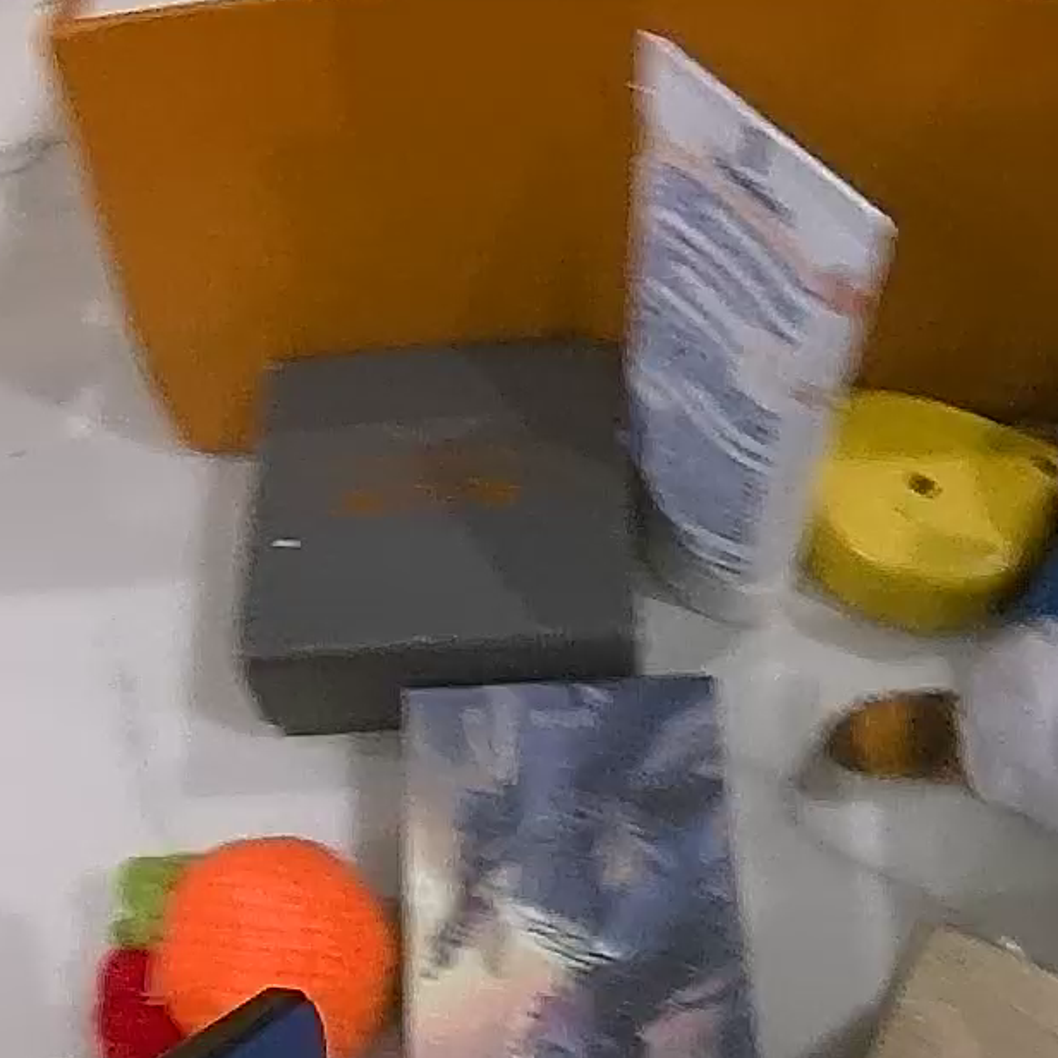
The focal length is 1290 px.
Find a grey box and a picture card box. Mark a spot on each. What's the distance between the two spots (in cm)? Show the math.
Grey box: pixel (440, 529), depth ≈ 22.5 cm
Picture card box: pixel (581, 924), depth ≈ 20.2 cm
Difference across the image ≈ 7.2 cm
Depth difference = 22.5 − 20.2 = 2.3 cm
Straight-line distance = √(difference across the image² + depth difference²) = √(7.2² + 2.3²) = 7.6 cm
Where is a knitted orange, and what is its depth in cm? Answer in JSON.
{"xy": [277, 950], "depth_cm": 18.1}
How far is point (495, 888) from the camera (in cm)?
20.4
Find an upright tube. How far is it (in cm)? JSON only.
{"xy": [741, 358], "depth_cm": 19.9}
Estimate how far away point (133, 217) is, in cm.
20.7
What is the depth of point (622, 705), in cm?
22.1
